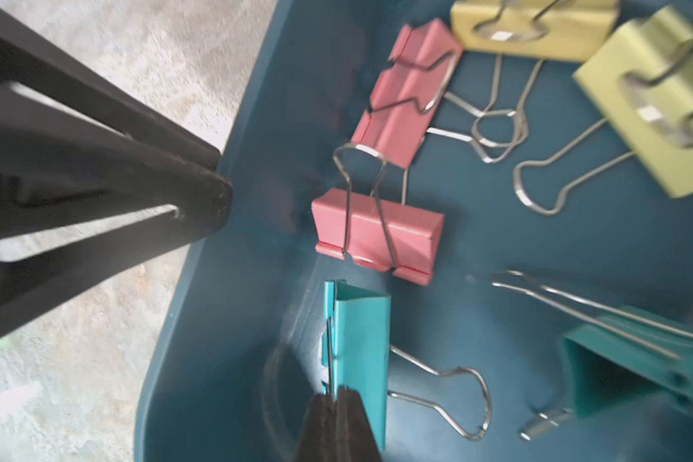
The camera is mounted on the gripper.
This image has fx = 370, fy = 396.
A caption banner slides in from one edge of the photo. From which edge, bottom or top, must it come to cover the teal binder clip at [357, 345] before the pink clip at [409, 88]?
Bottom.
Which of the teal binder clip at [357, 345] or the pink clip at [409, 88] survives longer if the picture is cropped upward from its bottom?
The pink clip.
